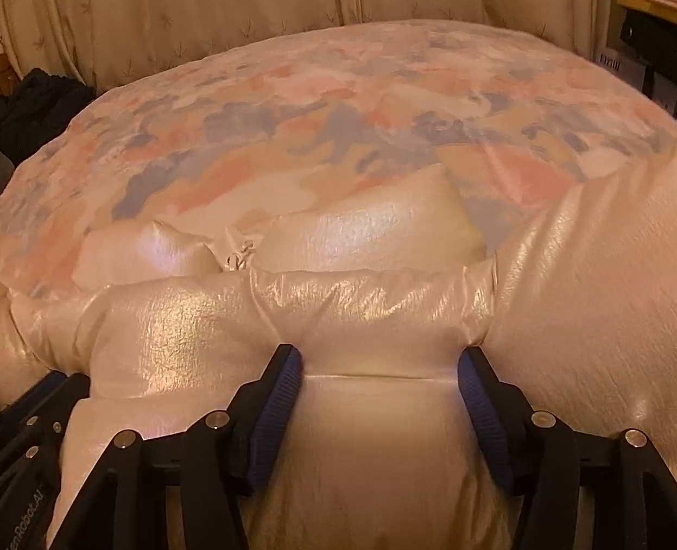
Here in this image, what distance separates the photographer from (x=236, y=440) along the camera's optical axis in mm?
75

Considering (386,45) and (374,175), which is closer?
(374,175)

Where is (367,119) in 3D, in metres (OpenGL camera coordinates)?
(0.034, 0.197, -0.394)

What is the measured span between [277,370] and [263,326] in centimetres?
3.3

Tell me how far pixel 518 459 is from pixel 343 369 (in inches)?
2.97

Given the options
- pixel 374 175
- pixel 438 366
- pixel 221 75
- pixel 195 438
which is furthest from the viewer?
pixel 221 75

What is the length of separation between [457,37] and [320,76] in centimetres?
48.9

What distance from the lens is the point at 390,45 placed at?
64.7 centimetres

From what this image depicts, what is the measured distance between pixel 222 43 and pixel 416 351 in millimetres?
1406

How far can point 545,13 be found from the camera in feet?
2.596

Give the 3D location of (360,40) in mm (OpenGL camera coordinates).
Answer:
(41, 577, -683)

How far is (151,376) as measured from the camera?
0.131 meters

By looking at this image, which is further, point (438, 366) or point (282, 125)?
point (282, 125)

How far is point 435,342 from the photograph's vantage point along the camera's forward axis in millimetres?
118

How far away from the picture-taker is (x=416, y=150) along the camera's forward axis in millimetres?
337

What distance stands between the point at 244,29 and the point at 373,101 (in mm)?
1008

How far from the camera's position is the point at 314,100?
0.445m

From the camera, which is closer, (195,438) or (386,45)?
(195,438)

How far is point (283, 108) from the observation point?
43.3 cm

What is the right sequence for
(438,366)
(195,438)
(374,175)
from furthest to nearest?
1. (374,175)
2. (438,366)
3. (195,438)

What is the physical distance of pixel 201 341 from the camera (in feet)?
0.441

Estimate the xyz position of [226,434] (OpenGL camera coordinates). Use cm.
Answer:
(-2.9, -4.0, -7.5)

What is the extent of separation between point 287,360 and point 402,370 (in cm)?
4.3
